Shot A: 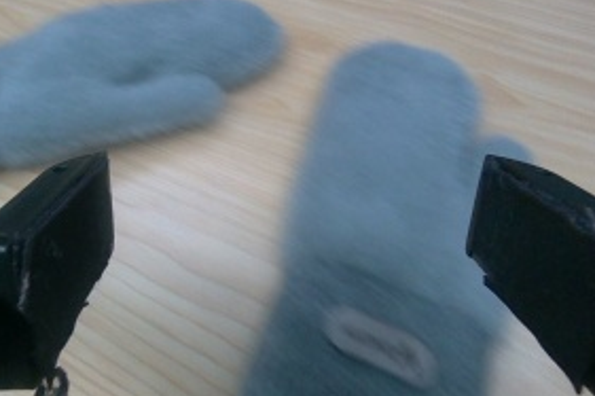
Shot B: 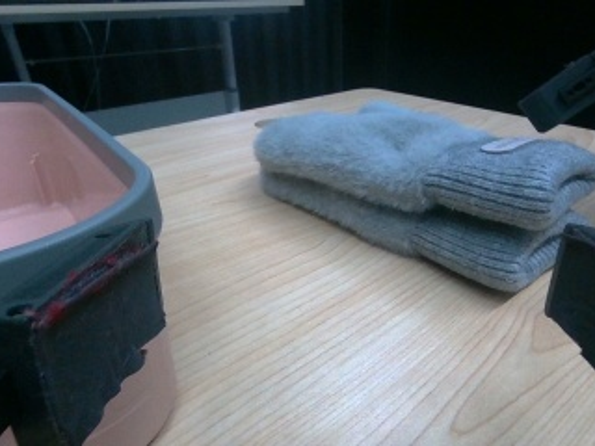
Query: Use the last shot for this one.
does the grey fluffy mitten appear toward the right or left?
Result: right
